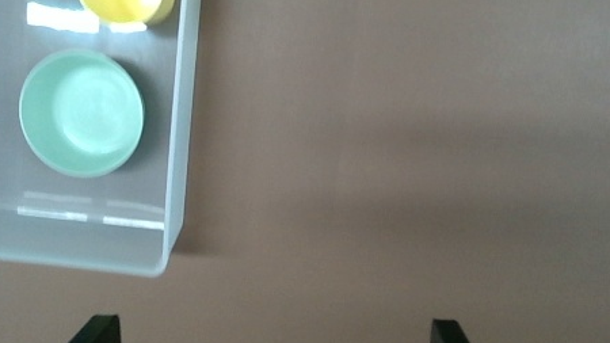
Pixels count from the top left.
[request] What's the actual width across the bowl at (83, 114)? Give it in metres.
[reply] 0.118 metres wide.
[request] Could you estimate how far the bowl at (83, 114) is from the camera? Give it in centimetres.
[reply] Roughly 55.2 centimetres.
